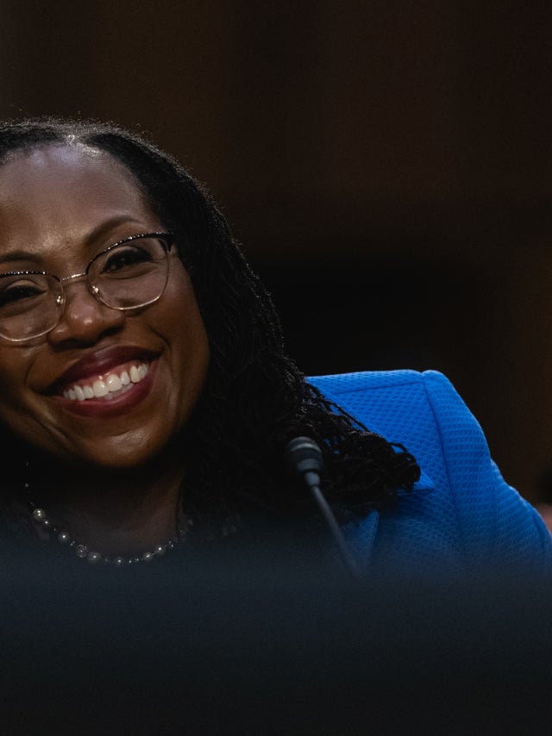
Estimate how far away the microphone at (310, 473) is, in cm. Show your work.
Edge pixels: (289, 442), (358, 571)
Actual span across the view ~ 8.1 cm
Span in the image = sqrt((358 - 289)**2 + (571 - 442)**2) = 146 px
Focal length ~ 8780 px
Distance from the camera = focal length * actual span / span in the image = 8780 * 8.1 / 146 = 487.1 cm
